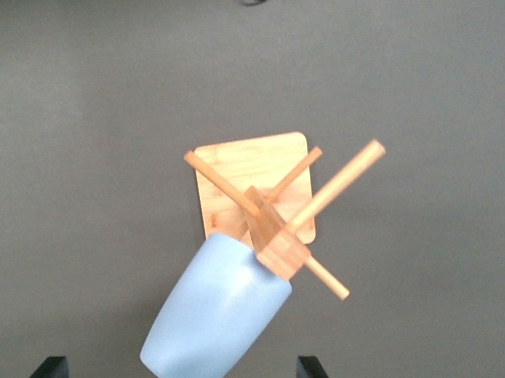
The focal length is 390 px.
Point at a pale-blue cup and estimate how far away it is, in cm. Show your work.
Location: (225, 297)
Edge pixels: (172, 289), (249, 347)
Apparent span = sqrt((249 - 172)^2 + (347 - 289)^2) = 96 px
Physical span ≈ 6.9 cm
Depth = focal length * physical span / apparent span = 390 * 6.9 / 96 = 28.0 cm
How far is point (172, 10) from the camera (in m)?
0.527
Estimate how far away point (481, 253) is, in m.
0.571
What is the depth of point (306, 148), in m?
0.544
